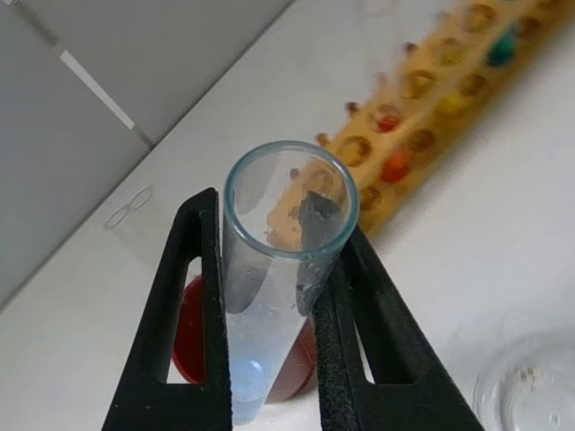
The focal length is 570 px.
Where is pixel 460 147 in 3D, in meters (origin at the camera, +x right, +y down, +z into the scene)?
(0.127, -0.050, 0.445)

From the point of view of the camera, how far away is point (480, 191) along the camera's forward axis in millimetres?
429

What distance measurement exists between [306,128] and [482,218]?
15.8 centimetres

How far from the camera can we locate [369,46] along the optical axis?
0.50 metres

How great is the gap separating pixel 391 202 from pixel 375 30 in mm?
171

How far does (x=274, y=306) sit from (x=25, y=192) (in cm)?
40.2

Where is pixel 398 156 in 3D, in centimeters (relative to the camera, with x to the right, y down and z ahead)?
(8.2, -4.4, 43.9)

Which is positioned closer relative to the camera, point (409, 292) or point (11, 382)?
point (409, 292)

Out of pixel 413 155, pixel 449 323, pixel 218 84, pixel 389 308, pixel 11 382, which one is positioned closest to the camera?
pixel 389 308

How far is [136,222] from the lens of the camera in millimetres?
502

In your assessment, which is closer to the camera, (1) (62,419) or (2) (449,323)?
(2) (449,323)

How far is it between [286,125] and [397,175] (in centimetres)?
11.3

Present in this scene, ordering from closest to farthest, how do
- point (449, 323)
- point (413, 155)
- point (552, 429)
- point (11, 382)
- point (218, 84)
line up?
point (552, 429) < point (449, 323) < point (413, 155) < point (11, 382) < point (218, 84)

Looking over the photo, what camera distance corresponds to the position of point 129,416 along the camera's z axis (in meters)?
0.07

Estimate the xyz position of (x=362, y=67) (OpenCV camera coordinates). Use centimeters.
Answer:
(6.2, -12.6, 49.8)

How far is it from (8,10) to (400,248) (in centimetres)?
31.9

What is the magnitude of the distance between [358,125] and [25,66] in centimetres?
23.8

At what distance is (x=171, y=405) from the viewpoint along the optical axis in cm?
7.6

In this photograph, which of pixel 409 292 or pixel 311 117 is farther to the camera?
pixel 311 117

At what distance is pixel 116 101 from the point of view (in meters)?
0.47

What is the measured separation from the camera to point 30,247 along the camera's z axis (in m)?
0.49

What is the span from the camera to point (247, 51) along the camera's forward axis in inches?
21.38

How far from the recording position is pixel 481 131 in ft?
1.47
